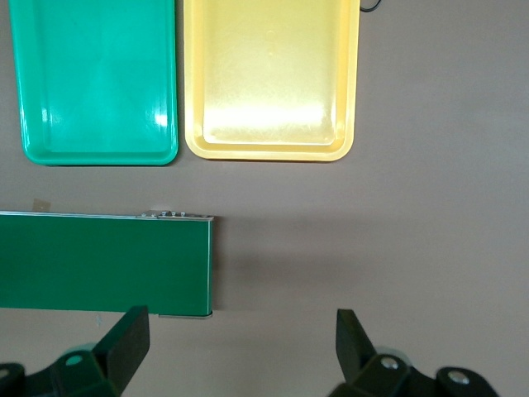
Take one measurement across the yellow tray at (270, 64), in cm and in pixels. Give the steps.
Physical size ~ 26.5 cm
Edges: (185, 80), (355, 80)
Apparent size = 355 - 185 = 170 px
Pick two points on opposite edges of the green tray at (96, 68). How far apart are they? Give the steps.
Physical size ~ 25.1 cm
Edges: (17, 82), (175, 82)
Apparent size = 175 - 17 = 158 px
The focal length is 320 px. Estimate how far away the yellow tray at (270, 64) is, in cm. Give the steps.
Depth = focal length * physical size / apparent size = 320 * 26.5 / 170 = 49.9 cm
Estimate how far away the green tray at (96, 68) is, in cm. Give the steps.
Depth = focal length * physical size / apparent size = 320 * 25.1 / 158 = 50.8 cm
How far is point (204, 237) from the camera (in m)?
0.482
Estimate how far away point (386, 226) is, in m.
0.540
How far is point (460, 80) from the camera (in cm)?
51.0
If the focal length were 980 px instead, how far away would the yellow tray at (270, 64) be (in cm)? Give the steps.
Depth = focal length * physical size / apparent size = 980 * 26.5 / 170 = 152.8 cm
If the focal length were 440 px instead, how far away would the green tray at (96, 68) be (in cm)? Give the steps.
Depth = focal length * physical size / apparent size = 440 * 25.1 / 158 = 69.9 cm
